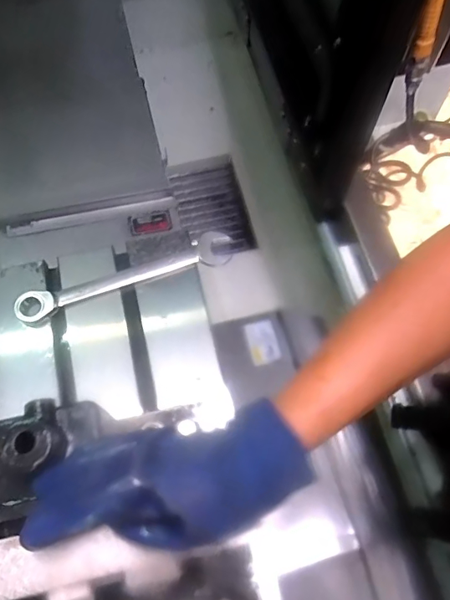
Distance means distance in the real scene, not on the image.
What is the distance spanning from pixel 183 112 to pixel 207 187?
27.6 centimetres

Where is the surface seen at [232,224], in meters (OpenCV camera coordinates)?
(0.027, -0.261, 1.716)

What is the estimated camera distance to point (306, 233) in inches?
63.47

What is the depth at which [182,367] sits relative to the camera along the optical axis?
150.4 cm

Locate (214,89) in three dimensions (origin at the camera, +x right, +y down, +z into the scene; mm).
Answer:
(-35, -676, 1605)

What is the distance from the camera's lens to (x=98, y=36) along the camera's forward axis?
1258 mm

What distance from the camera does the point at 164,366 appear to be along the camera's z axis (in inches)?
58.62

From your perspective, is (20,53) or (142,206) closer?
(142,206)

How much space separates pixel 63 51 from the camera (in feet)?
4.177

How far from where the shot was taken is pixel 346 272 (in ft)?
3.038

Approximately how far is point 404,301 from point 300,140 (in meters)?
0.605

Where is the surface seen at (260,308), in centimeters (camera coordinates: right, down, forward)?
(9.7, 2.3, 135.1)

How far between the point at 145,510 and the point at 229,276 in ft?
3.440

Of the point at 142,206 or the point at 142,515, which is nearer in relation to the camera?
the point at 142,515

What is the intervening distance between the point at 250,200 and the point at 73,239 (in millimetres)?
848

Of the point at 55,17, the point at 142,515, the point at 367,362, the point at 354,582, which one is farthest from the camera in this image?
the point at 55,17

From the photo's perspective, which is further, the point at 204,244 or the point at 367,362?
the point at 204,244

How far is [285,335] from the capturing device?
3.385 feet

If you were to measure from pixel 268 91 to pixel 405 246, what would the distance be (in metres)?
0.940

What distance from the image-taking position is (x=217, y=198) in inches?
71.68

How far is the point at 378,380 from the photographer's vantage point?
1.081 ft

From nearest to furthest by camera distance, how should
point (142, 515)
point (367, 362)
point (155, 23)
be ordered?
point (142, 515), point (367, 362), point (155, 23)

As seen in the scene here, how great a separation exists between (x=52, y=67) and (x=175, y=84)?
0.420m
